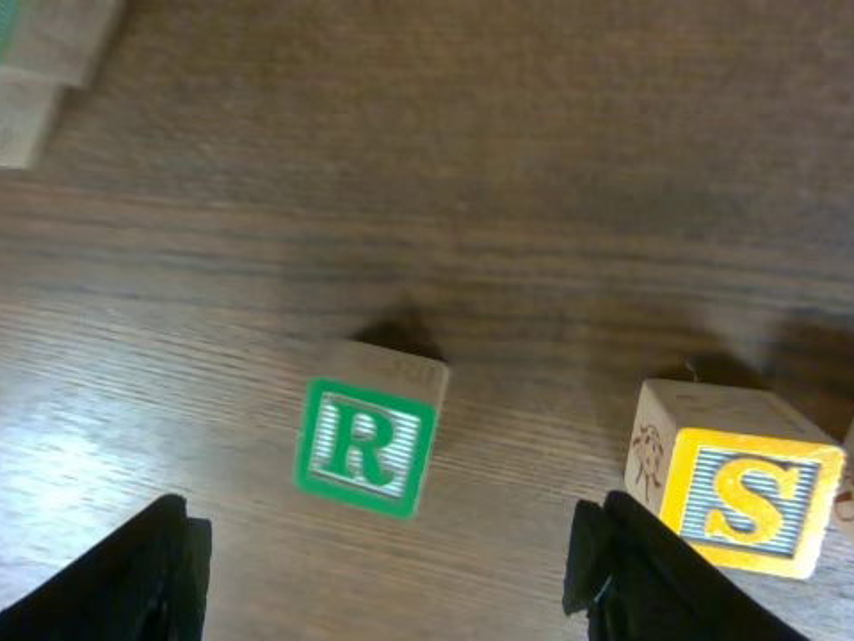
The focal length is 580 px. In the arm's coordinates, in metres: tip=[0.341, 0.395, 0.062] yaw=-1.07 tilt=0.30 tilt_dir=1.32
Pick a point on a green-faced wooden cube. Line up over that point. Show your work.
Green-faced wooden cube: at (376, 392)
Where the gripper would land: (395, 437)
Error right in the image ~ -0.004 m
Error up in the image ~ 0.010 m
Image right, in the arm's axes = (cos(yaw), sin(yaw)) = (cos(-1.07), sin(-1.07)) = (0.480, -0.877)
Image up, in the arm's axes = (-sin(yaw), cos(yaw)) = (0.877, 0.480)
Move = error right * image right + error up * image up = -0.004 * (0.480, -0.877) + 0.010 * (0.877, 0.480) = (0.007, 0.008) m
Goal = tip + move = (0.341, 0.395) + (0.007, 0.008) = (0.348, 0.403) m
Distance to move = sqrt(0.007**2 + 0.008**2) = 0.011 m
Lined up already (within 0.02 m)? 0.011 < 0.02, so yes
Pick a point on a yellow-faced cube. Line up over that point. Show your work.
Yellow-faced cube: at (732, 472)
Where the gripper would land: (395, 437)
Error right in the image ~ 0.069 m
Error up in the image ~ 0.000 m
Image right, in the arm's axes = (cos(yaw), sin(yaw)) = (cos(-1.07), sin(-1.07)) = (0.480, -0.877)
Image up, in the arm's axes = (-sin(yaw), cos(yaw)) = (0.877, 0.480)
Move = error right * image right + error up * image up = 0.069 * (0.480, -0.877) + 0.000 * (0.877, 0.480) = (0.033, -0.061) m
Goal = tip + move = (0.341, 0.395) + (0.033, -0.061) = (0.374, 0.334) m
Distance to move = sqrt(0.033**2 + (-0.061)**2) = 0.069 m
Lined up already (within 0.02 m)? 0.069 >= 0.02, so no
